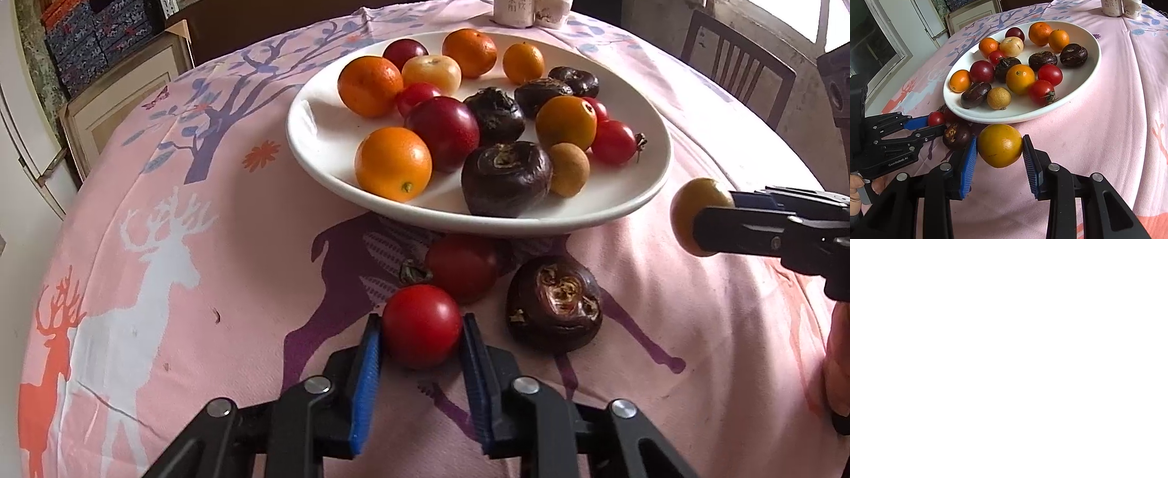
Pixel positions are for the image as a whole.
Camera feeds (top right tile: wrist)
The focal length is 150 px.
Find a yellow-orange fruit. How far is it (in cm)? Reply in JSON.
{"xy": [1000, 145], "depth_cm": 10.5}
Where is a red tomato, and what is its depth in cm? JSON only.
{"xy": [935, 118], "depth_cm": 21.2}
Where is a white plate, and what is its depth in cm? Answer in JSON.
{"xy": [1072, 81], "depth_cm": 17.6}
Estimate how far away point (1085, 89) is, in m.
0.169
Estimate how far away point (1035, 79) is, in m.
0.200
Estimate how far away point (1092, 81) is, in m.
0.172
